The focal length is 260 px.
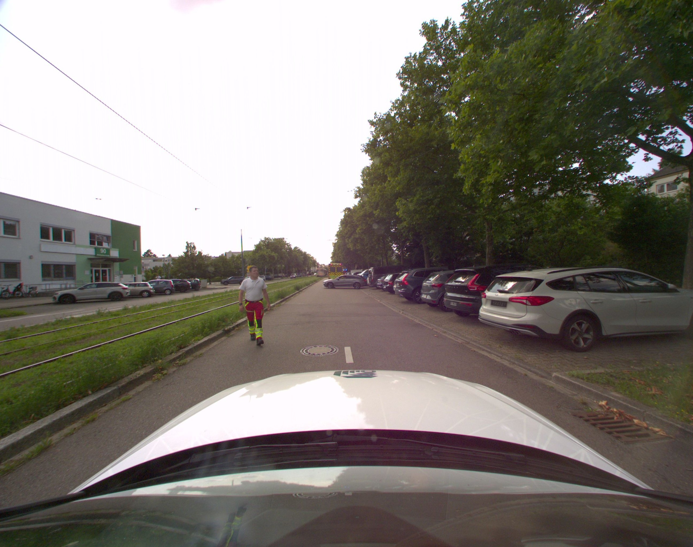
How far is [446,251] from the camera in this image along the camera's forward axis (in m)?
31.6

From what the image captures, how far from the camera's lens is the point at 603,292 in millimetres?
4809

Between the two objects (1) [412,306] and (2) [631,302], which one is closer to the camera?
(2) [631,302]

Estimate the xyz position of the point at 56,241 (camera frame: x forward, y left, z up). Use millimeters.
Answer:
(27277, 31011, 3153)

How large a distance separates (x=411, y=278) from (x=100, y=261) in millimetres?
37528

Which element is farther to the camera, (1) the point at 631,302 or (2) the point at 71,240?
(2) the point at 71,240

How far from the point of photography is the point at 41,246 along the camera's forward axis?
1010 inches

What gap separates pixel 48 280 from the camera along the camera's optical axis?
26330mm

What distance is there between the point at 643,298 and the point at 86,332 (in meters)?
13.7

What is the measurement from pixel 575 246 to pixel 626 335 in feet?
60.6

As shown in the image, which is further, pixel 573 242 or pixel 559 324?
pixel 573 242

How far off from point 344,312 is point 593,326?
7.26 meters

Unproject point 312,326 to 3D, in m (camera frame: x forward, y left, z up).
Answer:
(7.54, 1.12, -1.57)

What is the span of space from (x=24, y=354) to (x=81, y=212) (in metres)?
35.4

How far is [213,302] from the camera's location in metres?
14.9

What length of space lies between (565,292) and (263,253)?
208 ft

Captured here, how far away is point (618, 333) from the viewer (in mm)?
4728

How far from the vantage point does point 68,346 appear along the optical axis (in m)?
6.05

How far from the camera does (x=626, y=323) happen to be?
4780mm

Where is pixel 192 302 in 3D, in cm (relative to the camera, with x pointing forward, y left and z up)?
(1527, 936, -177)

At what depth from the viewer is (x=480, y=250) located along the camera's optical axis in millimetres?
31937

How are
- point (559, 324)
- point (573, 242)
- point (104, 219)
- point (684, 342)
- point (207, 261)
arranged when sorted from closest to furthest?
point (559, 324)
point (684, 342)
point (573, 242)
point (104, 219)
point (207, 261)

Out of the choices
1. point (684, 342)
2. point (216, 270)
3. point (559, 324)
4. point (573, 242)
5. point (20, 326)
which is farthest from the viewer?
point (216, 270)
